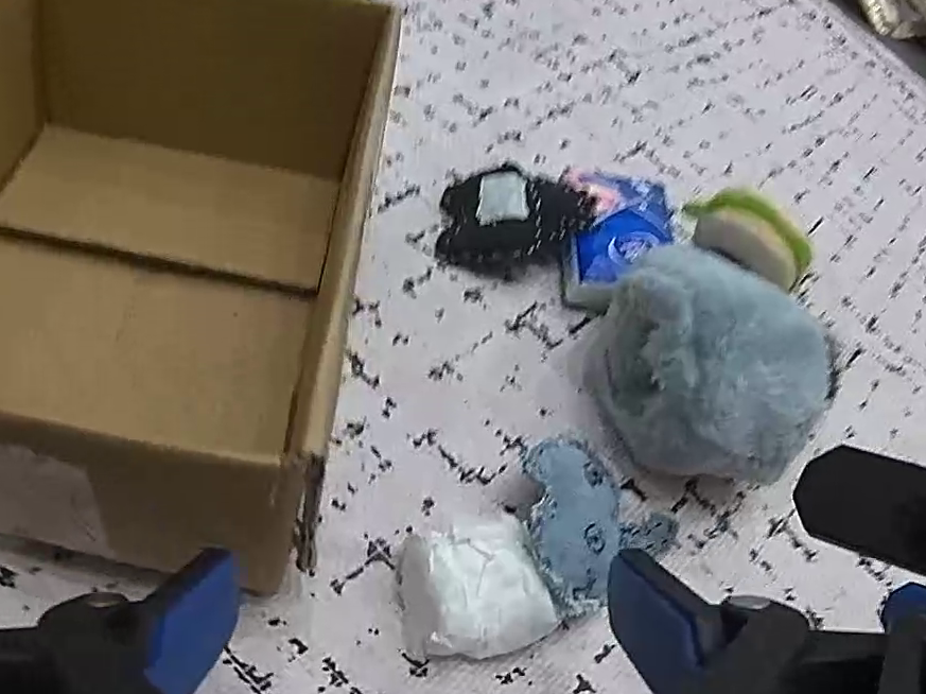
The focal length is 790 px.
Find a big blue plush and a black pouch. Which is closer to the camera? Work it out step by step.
Big blue plush: pixel (710, 366), depth ≈ 23.8 cm
Black pouch: pixel (498, 208), depth ≈ 33.1 cm
Comparison: 23.8 < 33.1
Closer: big blue plush
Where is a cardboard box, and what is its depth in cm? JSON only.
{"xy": [95, 260], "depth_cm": 28.3}
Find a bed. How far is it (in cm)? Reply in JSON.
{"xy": [647, 18], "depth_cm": 49.0}
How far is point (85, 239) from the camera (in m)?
0.28
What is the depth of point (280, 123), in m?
0.31
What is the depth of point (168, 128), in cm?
31.6
